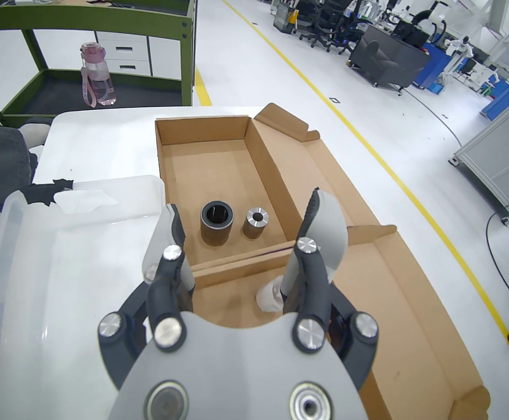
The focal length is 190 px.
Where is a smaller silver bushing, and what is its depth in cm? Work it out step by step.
Pixel: (256, 222)
Endpoints: (245, 219), (265, 226)
Span in the image = sqrt((265 - 245)**2 + (226 - 219)**2) = 21 px
Real span ~ 3.7 cm
Depth = focal length * real span / span in the image = 190 * 3.7 / 21 = 33.5 cm
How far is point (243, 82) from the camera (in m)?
1.943
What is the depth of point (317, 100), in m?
2.072
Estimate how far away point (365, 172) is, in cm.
154.1
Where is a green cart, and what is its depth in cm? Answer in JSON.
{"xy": [106, 19], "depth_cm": 42.7}
